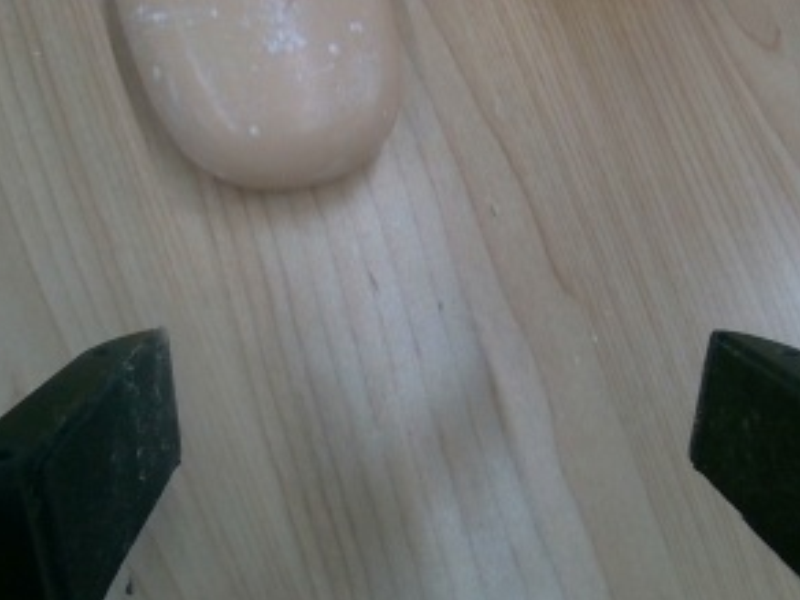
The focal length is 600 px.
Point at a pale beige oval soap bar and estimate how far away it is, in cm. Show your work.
Location: (269, 72)
Edges: (149, 93), (398, 93)
Apparent span = 398 − 149 = 249 px
True span ≈ 5.5 cm
Distance = focal length × true span / apparent span = 600 × 5.5 / 249 = 13.3 cm
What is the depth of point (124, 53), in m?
0.14
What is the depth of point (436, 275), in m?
0.15
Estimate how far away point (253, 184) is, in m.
0.13
